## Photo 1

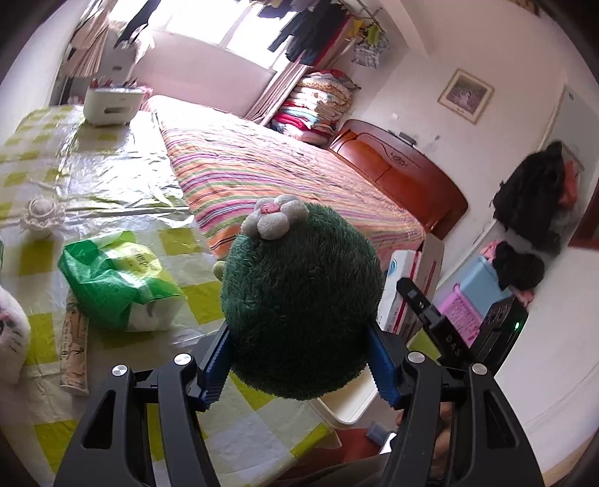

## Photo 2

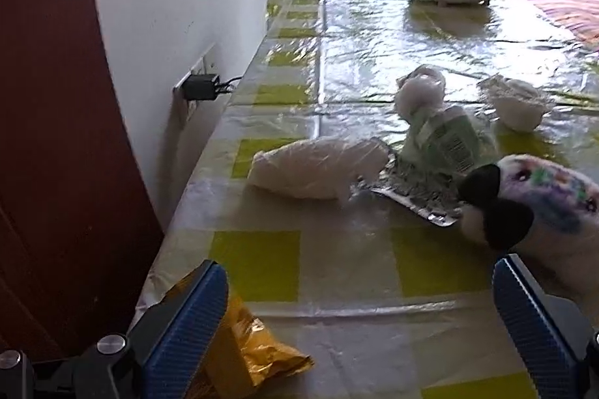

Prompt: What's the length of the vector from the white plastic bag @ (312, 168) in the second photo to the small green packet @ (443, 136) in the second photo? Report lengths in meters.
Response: 0.091 meters

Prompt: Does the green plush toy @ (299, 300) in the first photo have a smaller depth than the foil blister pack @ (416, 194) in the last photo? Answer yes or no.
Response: yes

